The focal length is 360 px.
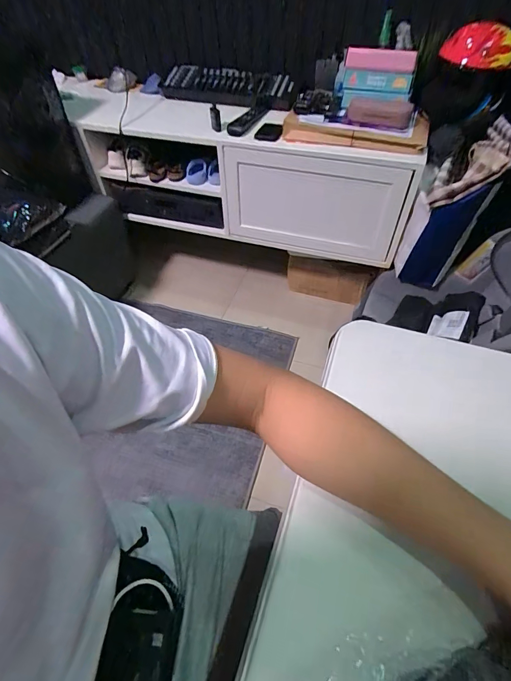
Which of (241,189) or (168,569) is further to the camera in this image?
(241,189)

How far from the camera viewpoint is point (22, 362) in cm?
21.8

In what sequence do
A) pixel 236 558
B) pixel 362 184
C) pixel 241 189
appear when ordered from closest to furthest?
pixel 236 558 → pixel 362 184 → pixel 241 189

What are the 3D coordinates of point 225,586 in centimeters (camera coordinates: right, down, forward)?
(-3.8, 31.3, 45.5)

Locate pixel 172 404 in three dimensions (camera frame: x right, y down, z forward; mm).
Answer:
(-67, 52, 288)

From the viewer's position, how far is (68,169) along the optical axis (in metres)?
1.299

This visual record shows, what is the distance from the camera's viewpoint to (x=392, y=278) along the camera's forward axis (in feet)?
3.925

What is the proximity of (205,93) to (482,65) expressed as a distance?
82.5cm

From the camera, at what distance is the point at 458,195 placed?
0.917 meters

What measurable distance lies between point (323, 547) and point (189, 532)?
0.827 ft

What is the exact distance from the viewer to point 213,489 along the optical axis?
107.7cm

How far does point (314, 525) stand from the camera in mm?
323

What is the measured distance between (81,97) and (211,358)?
4.658 feet

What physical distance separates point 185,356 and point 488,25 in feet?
3.754

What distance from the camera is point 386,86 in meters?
0.991

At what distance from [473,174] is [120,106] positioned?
1.103 metres

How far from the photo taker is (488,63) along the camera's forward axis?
0.884m

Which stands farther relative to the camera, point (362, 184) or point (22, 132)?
point (22, 132)

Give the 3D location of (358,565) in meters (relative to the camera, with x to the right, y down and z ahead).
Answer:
(0.087, 0.190, 0.304)

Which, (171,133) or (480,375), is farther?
(171,133)

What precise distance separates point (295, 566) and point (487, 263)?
107.6 centimetres

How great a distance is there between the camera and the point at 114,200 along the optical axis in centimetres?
135.2

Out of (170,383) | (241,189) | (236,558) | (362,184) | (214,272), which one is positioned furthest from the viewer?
(214,272)
